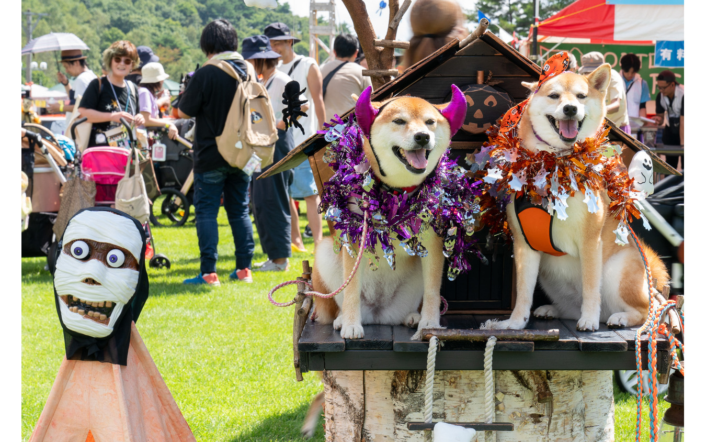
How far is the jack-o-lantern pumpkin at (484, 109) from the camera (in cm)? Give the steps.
Opposite edges: (467, 103), (514, 103)
True size ≈ 19.8 cm
Size in the image = 514 − 467 = 47 px
Focal length ≈ 580 px
Distance from the camera = focal length × true size ÷ size in the image = 580 × 19.8 ÷ 47 = 244.3 cm
